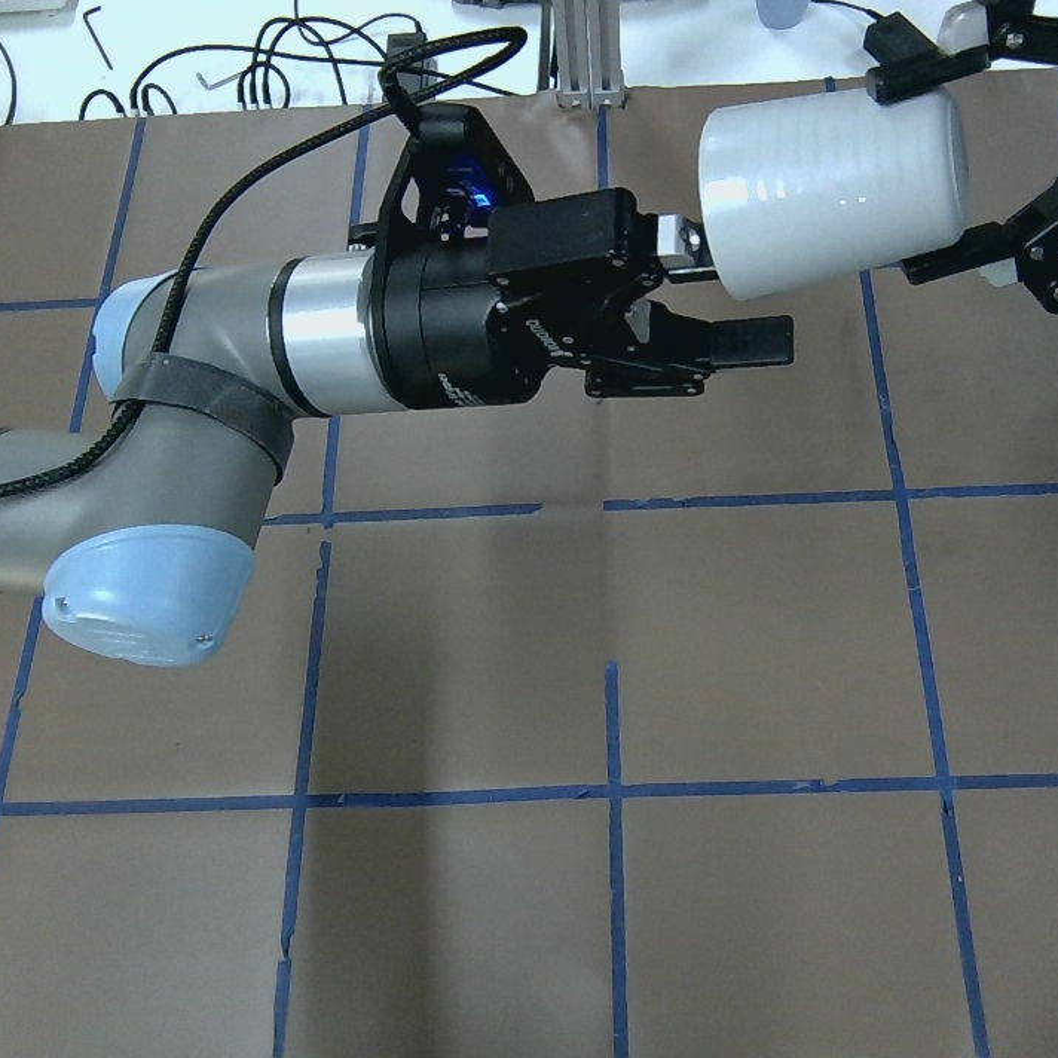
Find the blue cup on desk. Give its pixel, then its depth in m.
(780, 9), 1.190 m
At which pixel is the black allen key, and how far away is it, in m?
(86, 17), 1.290 m
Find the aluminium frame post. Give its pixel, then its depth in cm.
(589, 28), 97.9 cm
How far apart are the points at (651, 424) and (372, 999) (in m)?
0.504
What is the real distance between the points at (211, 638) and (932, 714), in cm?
56.2
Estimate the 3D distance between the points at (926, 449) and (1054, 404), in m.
0.120
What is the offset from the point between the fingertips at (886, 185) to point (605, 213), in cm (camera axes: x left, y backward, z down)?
10.2, -0.8, 0.8
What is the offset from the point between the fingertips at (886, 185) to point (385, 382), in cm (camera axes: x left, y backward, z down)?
19.8, -8.8, 6.0
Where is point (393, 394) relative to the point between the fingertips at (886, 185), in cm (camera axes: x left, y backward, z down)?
19.6, -9.3, 6.4
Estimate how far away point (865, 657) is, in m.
0.821
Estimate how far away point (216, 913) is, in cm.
76.6
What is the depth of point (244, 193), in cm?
103.6
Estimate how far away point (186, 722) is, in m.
0.827
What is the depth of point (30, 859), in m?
0.790
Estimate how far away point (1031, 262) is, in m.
0.376
